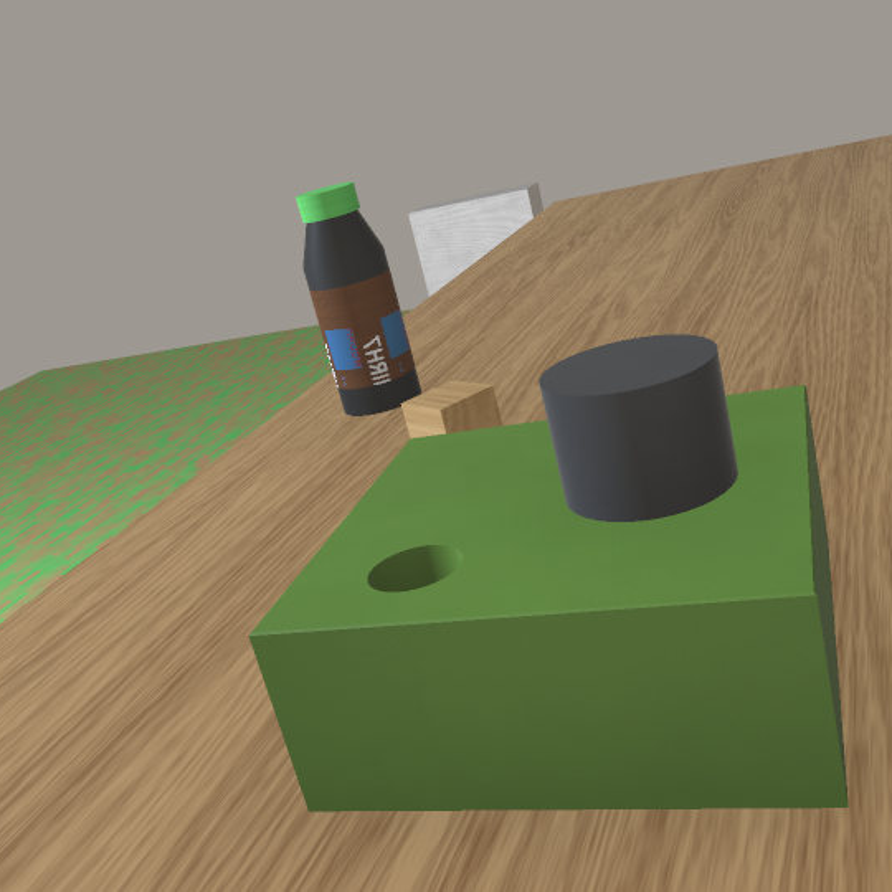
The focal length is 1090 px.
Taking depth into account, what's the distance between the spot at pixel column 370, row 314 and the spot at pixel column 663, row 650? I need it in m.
approx. 0.356m
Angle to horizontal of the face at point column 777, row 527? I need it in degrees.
approx. 0 deg
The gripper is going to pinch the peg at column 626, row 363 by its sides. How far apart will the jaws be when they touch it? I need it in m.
approx. 0.042m
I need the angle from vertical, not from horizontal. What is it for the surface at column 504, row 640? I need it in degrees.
approx. 0 deg
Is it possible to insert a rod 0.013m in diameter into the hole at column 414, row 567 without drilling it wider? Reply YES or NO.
YES
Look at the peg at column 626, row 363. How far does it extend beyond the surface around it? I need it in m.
approx. 0.031m
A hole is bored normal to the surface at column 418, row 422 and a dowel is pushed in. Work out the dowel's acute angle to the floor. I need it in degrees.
approx. 0 deg
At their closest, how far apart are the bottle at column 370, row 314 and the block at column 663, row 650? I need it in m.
approx. 0.209m
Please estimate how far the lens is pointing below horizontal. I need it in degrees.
approx. 18 deg
